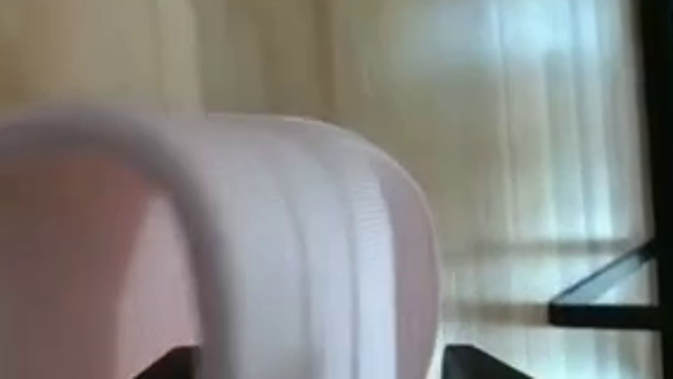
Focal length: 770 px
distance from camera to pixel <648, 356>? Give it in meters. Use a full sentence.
The distance between the lens and pixel <648, 356> is 0.486m.
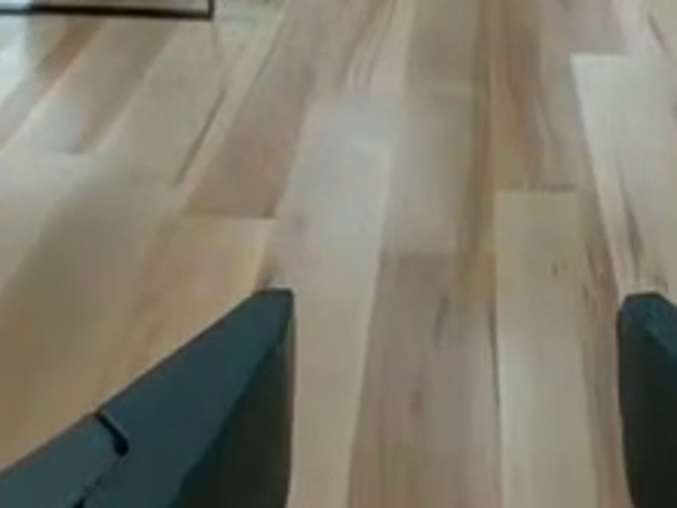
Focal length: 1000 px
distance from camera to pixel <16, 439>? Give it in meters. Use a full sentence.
The distance between the lens and pixel <16, 439> is 0.310m.
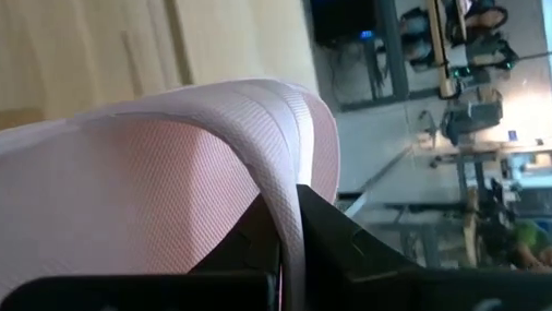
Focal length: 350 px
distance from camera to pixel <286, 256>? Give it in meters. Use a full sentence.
The distance between the lens and pixel <286, 256> is 0.077m.
